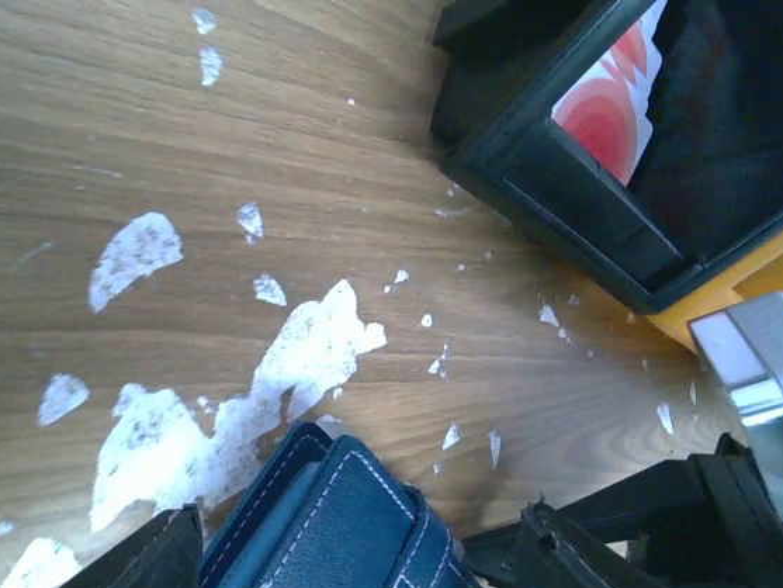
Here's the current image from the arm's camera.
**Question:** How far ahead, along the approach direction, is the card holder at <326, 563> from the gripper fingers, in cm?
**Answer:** 2.6 cm.

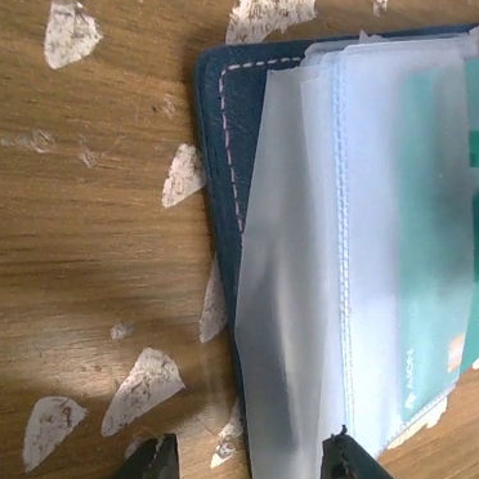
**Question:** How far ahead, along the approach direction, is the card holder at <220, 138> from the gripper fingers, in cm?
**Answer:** 1.6 cm.

